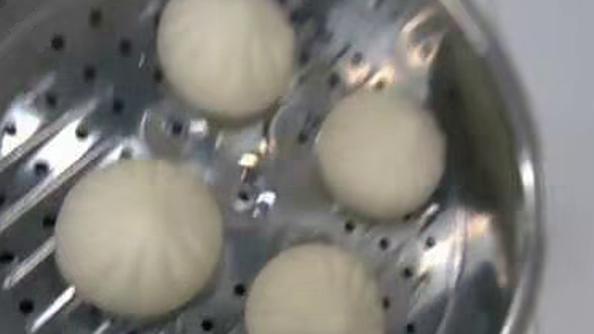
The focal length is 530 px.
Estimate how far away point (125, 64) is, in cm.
28.7
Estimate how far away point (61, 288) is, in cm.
25.3
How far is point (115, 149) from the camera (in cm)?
27.6
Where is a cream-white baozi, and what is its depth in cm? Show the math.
Position in the image: (139, 224)
Opposite edges: (56, 239), (222, 239)
Size in pixels = 222 - 56 = 166 px
Real size: about 7.2 cm
Distance = focal length * real size / size in pixels = 530 * 7.2 / 166 = 23.0 cm
